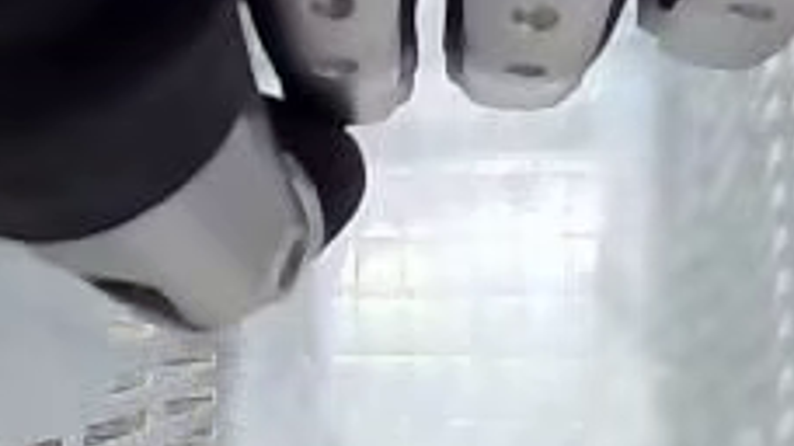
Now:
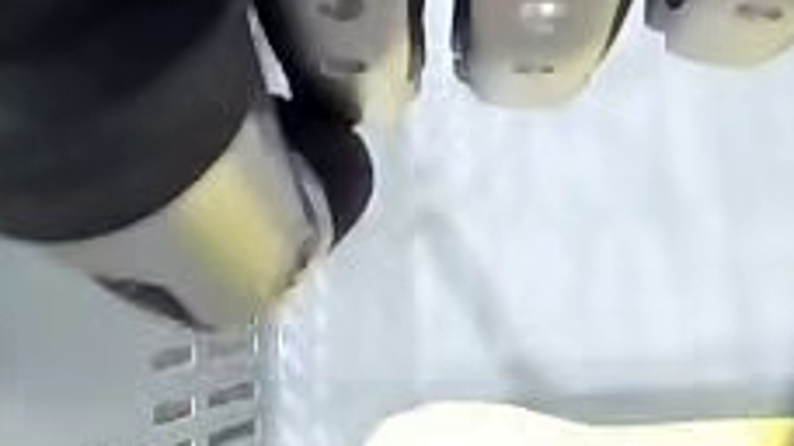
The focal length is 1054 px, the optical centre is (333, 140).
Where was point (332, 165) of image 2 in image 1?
on the gripper
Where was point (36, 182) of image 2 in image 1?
on the gripper
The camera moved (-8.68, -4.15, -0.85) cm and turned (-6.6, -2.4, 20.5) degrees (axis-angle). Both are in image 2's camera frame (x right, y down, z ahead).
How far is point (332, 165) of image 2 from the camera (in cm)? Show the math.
Match in image 1: it moves with the camera, so can't triangulate
Depth ≈ 11.5 cm
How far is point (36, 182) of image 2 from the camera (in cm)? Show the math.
Match in image 1: it moves with the camera, so can't triangulate
Depth ≈ 7.2 cm
